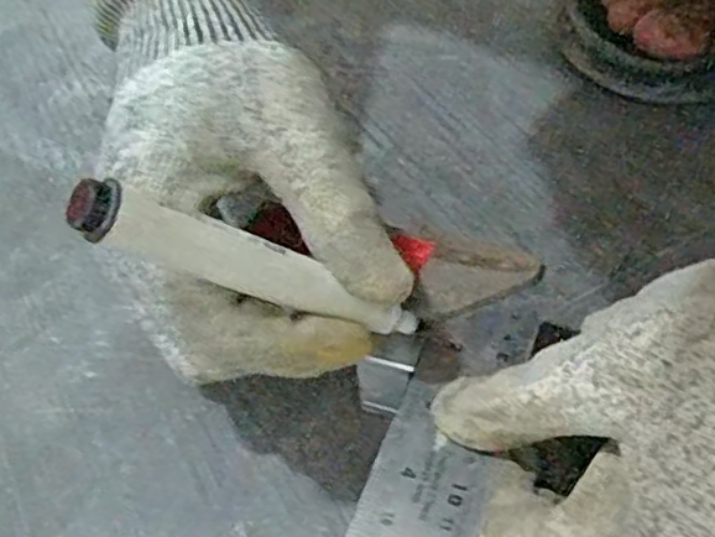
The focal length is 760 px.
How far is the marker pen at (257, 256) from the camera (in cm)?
21.5
